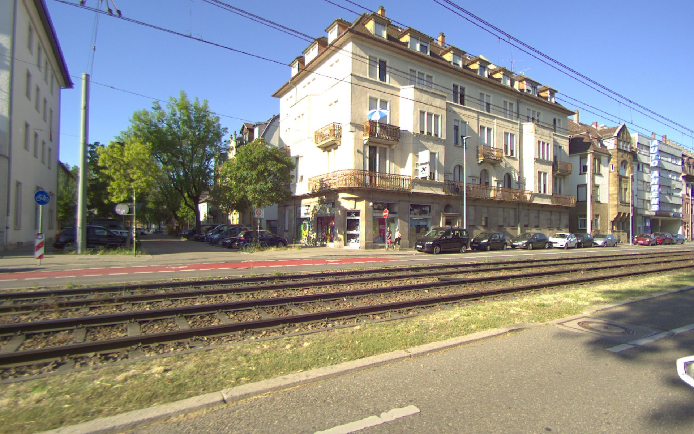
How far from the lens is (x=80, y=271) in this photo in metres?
12.2

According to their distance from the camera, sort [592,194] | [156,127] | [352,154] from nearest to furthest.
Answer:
[352,154], [156,127], [592,194]

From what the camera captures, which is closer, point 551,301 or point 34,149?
point 551,301

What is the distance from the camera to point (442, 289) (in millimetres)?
9117

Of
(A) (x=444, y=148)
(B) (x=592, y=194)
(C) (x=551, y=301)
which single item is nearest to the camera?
(C) (x=551, y=301)

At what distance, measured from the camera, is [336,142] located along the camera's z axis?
90.6 feet

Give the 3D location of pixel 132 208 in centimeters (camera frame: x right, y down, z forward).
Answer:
(-1186, -59, 1945)

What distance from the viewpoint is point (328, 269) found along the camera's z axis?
1223cm

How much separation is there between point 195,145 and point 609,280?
4126cm

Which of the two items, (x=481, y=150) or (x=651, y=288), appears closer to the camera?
(x=651, y=288)

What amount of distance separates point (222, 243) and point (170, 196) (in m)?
30.2

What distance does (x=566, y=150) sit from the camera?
4936 centimetres

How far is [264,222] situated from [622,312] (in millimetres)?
38340

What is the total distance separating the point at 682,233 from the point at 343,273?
280ft

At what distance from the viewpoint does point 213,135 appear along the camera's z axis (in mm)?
42028

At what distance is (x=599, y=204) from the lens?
49.0m

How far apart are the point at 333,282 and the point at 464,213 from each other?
87.7 feet

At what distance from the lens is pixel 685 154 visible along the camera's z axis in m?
75.6

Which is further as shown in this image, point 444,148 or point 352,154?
point 444,148

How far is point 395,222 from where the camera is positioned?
95.6 ft

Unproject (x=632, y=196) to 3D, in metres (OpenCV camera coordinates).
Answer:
(43.64, -3.34, 54.95)

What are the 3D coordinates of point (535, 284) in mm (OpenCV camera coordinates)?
(4875, 1648, 9353)

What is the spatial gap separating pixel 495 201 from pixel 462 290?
29910 mm
